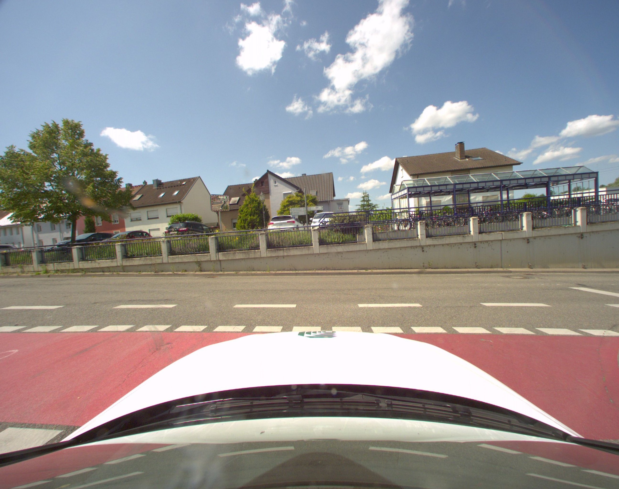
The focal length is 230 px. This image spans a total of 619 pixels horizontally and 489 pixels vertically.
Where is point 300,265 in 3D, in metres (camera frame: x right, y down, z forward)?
(-0.64, 1.09, 11.34)

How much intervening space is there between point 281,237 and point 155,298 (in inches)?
254

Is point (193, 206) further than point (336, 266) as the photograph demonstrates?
Yes

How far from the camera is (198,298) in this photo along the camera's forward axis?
655cm

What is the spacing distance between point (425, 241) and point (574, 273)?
6692 mm

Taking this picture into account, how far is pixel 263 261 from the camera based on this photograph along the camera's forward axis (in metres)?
11.4

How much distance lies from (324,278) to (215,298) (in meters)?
4.51

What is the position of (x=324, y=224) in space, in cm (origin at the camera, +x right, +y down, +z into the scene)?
(54, -91, 1132)

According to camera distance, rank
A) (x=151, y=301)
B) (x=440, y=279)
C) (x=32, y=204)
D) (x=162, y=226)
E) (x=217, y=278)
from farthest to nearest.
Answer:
1. (x=162, y=226)
2. (x=32, y=204)
3. (x=217, y=278)
4. (x=440, y=279)
5. (x=151, y=301)

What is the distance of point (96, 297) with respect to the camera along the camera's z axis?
6916 mm

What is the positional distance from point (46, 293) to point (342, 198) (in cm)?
2865

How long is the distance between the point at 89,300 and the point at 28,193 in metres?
12.2

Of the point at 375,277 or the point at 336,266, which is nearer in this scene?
the point at 375,277

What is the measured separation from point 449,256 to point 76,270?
63.7 ft

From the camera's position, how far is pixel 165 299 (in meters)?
6.49

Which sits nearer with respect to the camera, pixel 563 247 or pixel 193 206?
pixel 563 247

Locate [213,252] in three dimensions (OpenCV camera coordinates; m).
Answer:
(-4.97, 0.48, 11.48)

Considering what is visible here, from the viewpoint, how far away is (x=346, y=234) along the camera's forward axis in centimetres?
1154

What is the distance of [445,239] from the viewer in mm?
11100

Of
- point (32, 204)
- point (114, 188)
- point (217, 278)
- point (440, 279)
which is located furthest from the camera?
point (114, 188)

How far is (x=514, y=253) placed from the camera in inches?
443

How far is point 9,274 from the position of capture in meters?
13.0

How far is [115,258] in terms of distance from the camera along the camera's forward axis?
12141 millimetres
